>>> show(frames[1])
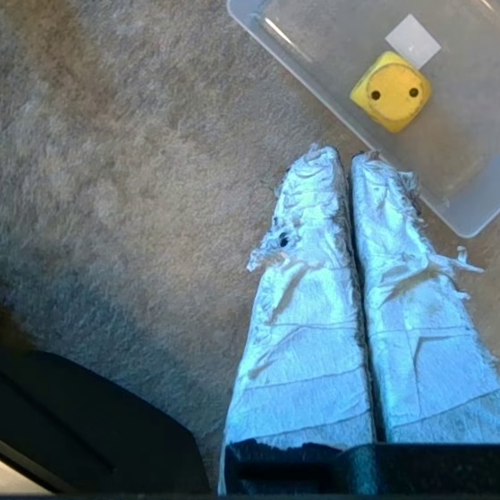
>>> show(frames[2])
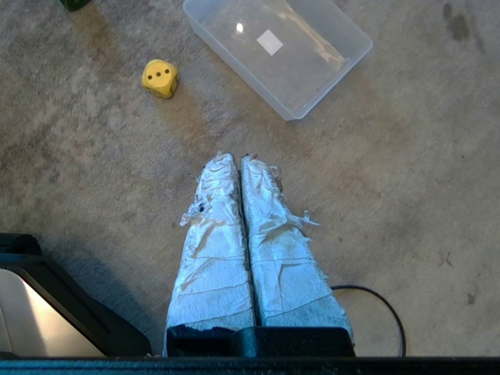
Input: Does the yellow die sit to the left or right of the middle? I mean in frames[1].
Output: right
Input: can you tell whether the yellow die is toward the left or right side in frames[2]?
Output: left
